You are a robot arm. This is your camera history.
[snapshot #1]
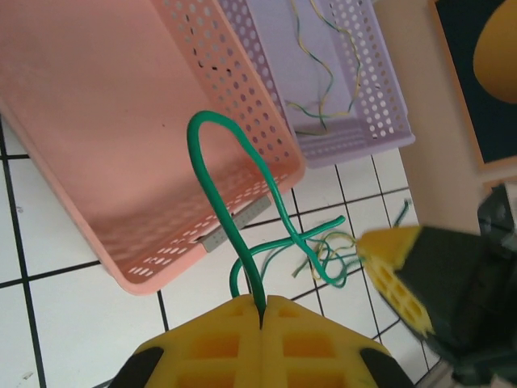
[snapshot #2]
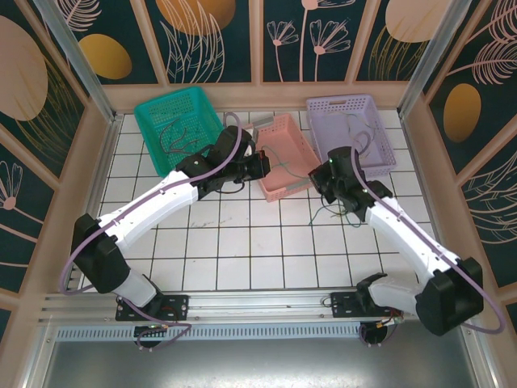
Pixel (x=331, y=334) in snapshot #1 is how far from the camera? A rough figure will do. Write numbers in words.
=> Seventy millimetres.
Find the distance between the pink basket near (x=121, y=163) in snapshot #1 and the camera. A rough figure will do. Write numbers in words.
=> Three hundred six millimetres.
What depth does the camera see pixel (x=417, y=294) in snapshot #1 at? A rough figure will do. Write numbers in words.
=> One hundred seventy millimetres.
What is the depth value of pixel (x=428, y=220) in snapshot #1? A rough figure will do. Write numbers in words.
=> Six hundred thirty-seven millimetres.
